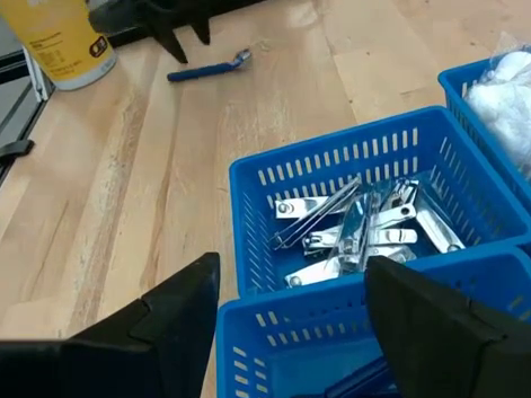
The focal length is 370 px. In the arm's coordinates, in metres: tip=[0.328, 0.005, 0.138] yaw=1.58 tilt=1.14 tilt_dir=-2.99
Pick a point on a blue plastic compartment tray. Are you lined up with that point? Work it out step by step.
Blue plastic compartment tray: at (414, 142)
Spot straight below the gripper: (338, 385)
Gap right in the image ≈ 0.079 m
Gap up in the image ≈ 0.146 m
Image right, in the arm's axes = (cos(yaw), sin(yaw)) = (cos(1.58), sin(1.58)) = (-0.009, 1.000)
Image up, in the arm's axes = (-sin(yaw), cos(yaw)) = (-1.000, -0.009)
Move = gap right * image right + gap up * image up = 0.079 * (-0.009, 1.000) + 0.146 * (-1.000, -0.009) = (-0.147, 0.078) m
Goal = tip + move = (0.328, 0.005) + (-0.147, 0.078) = (0.181, 0.083) m
Distance to move = sqrt((-0.147)^2 + 0.078^2) = 0.166 m
Lined up (within 0.02 m)? 0.166 >= 0.02, so no
